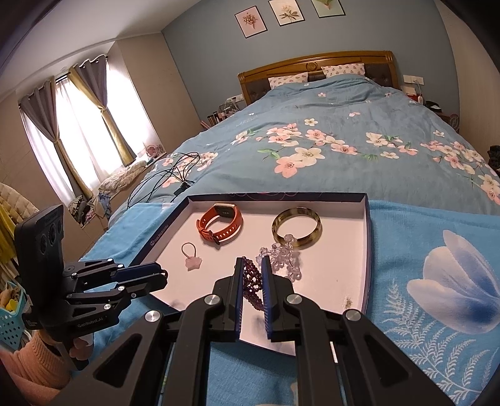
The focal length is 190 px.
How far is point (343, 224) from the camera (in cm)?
21.4
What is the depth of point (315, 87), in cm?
137.9
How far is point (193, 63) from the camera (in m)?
1.972
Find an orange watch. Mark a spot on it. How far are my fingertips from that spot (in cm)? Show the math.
Where the fingertips would meet: pixel (252, 269), depth ≈ 12.9 cm
Orange watch: pixel (228, 210), depth ≈ 28.3 cm
Forward = object depth − fingertip depth = 28.3 − 12.9 = 15.4 cm
Right of the fingertips ≈ -3.5 cm
Down from the fingertips ≈ -4.5 cm
Total distance = √(forward² + right² + down²) = √(15.4² + (-3.5)² + (-4.5)²) = 16.4 cm
